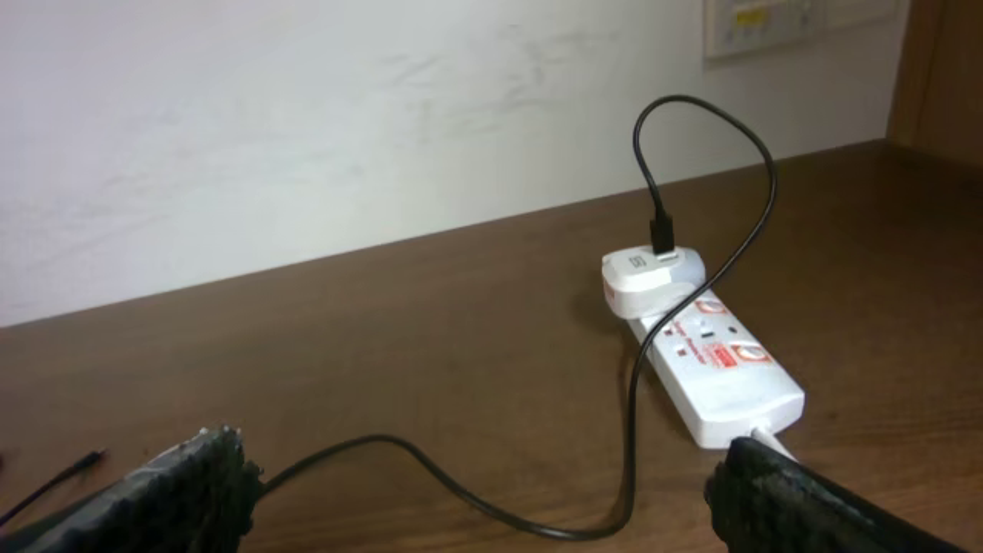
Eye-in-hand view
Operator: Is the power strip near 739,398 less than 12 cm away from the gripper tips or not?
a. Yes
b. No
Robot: b
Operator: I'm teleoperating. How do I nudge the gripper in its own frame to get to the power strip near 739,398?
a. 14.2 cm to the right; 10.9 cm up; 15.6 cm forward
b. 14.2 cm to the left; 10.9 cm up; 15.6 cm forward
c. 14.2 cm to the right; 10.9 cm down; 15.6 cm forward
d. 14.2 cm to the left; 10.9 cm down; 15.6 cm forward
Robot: c
